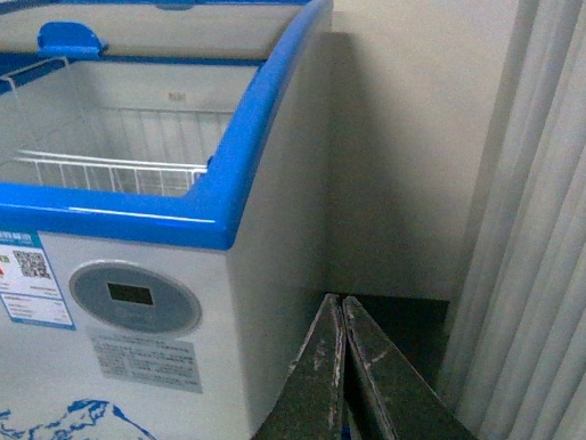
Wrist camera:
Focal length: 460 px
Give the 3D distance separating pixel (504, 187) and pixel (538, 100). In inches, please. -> 5.7
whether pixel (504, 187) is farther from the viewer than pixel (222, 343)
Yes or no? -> Yes.
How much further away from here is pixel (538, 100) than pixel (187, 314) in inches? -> 9.3
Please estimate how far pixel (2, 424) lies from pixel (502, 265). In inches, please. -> 27.6
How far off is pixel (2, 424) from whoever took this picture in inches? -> 20.4
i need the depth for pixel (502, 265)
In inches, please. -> 27.8
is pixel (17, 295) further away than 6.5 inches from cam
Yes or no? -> Yes.
